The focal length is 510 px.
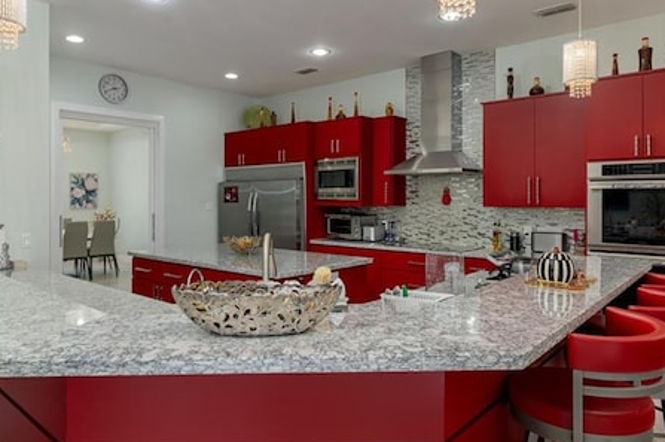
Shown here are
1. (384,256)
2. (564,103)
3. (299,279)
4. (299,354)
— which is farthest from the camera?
(384,256)

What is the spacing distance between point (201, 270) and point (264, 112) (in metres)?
3.33

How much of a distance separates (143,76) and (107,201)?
4375mm

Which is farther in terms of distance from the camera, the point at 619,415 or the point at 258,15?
the point at 258,15

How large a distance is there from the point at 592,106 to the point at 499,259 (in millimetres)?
1383

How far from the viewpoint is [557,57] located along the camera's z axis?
4.52m

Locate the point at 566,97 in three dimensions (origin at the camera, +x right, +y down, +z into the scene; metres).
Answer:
(1.88, -1.00, 4.21)

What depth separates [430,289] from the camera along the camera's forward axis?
2.66 m

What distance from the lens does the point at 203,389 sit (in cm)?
130

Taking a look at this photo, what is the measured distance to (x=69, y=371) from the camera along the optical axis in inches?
44.1

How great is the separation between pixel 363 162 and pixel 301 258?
6.11ft

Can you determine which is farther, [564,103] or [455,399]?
[564,103]

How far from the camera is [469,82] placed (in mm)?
5083

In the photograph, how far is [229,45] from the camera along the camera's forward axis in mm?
4544

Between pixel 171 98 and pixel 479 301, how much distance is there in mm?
4966

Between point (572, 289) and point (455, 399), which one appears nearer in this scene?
point (455, 399)

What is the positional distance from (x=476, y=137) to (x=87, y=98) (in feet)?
13.1

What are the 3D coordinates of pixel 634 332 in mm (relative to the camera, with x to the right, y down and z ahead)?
(998, 366, 1784)

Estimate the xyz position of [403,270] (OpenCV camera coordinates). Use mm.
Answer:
(668, 458, 4941)

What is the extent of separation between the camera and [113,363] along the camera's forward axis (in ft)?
3.69

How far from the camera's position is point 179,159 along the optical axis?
6.06 metres

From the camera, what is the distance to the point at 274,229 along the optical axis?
5.94 metres

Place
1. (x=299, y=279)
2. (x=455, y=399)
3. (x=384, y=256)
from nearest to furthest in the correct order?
(x=455, y=399) → (x=299, y=279) → (x=384, y=256)
